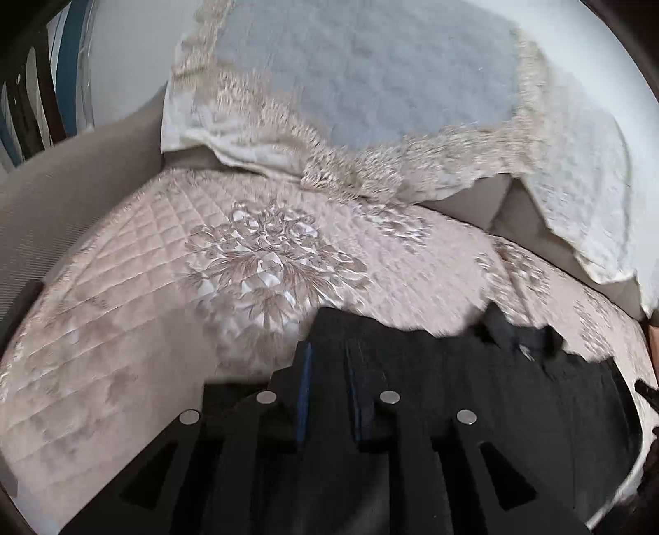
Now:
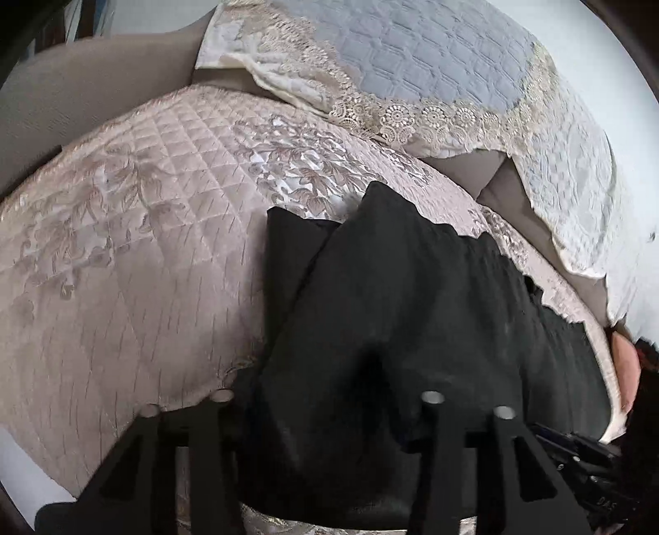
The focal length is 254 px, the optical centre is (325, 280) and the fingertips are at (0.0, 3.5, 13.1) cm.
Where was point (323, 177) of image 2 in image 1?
[280, 295]
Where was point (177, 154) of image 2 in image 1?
[131, 299]
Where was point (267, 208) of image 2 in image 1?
[205, 379]
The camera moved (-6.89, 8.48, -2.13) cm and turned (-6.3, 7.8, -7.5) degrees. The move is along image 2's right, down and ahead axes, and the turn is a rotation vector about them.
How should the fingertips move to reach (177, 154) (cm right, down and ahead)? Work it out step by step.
Match in image 1: (131, 299)
Lens distortion: too large to triangulate
Depth by eye ≈ 17.5 cm
Right of the camera ≈ -13.0 cm
Down from the camera ≈ -11.1 cm
From the fingertips = (right, down, depth) - fingertips = (-13.0, -11.1, 17.5) - (0.0, 3.5, 13.1) = (-13.0, -14.6, 4.4) cm
Is that point where the fingertips would close? no
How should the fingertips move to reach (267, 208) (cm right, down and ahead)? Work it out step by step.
Match in image 1: (205, 379)
Lens distortion: too large to triangulate
Depth by eye ≈ 17.6 cm
Right of the camera ≈ -4.2 cm
Down from the camera ≈ -5.2 cm
From the fingertips = (right, down, depth) - fingertips = (-4.2, -5.2, 17.6) - (0.0, 3.5, 13.1) = (-4.2, -8.7, 4.5) cm
Is that point where the fingertips would close? no
